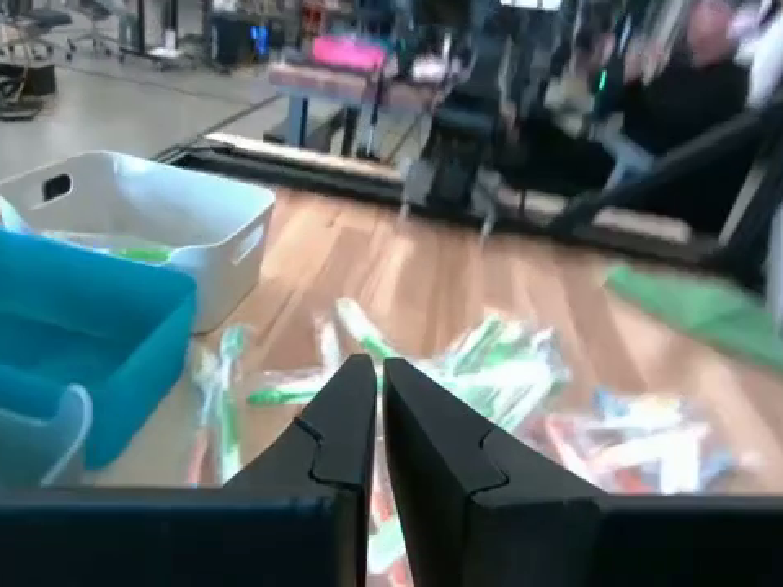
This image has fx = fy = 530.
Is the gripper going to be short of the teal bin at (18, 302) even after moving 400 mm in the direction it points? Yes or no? no
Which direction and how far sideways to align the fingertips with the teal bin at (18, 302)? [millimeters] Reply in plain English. Just about 255 mm left.
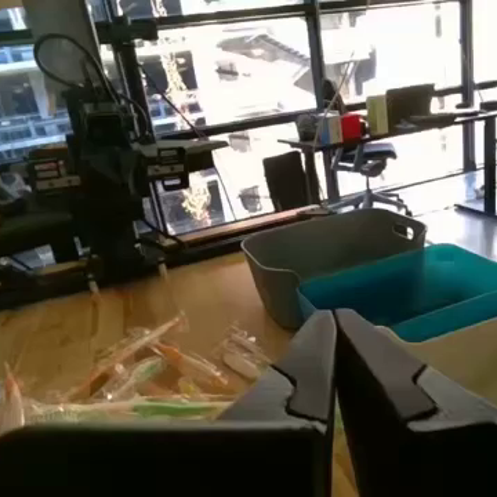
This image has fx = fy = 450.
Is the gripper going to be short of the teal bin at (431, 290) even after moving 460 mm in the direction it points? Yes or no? no
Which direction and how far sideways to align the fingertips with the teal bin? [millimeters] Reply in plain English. Just about 136 mm right.
